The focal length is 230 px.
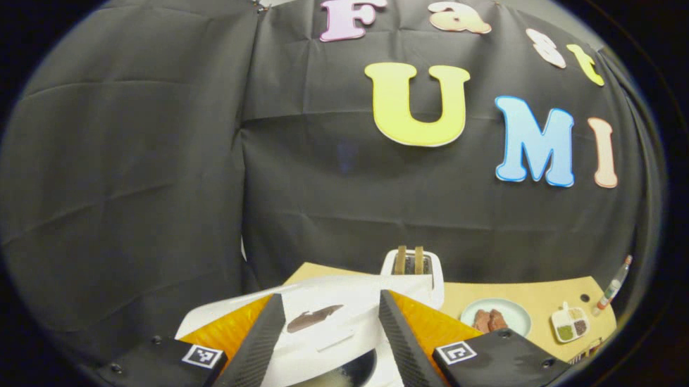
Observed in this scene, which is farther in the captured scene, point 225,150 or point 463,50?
point 225,150

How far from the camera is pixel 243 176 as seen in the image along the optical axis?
892mm

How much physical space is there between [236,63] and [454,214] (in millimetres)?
1099

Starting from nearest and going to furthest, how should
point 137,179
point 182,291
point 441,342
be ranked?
point 441,342 < point 137,179 < point 182,291

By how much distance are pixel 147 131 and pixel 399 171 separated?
2.702 feet

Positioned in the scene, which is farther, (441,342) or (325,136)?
(325,136)

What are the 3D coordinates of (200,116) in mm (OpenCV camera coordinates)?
(-526, -331, 665)

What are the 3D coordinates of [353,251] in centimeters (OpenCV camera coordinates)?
(3.4, 23.7, 78.5)

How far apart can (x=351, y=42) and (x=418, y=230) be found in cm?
81.4

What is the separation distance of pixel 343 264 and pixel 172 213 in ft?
2.158

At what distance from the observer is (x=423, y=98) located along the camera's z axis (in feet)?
2.073

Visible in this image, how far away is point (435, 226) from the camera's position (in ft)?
2.219

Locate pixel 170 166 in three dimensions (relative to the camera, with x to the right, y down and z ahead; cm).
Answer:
(-57.6, -10.8, 58.4)

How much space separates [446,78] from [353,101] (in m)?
0.330

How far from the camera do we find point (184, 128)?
24.19 inches

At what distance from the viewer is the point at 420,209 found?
0.686 meters

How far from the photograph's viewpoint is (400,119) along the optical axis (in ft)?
2.149

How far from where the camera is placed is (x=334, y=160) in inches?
29.50

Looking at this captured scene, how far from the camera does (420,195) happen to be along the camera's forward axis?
68.0 cm

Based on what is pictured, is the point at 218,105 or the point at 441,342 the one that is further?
the point at 218,105

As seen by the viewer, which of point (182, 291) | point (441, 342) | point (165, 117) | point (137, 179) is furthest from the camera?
point (182, 291)

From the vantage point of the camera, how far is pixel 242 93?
828 millimetres

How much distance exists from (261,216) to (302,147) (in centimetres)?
36.3
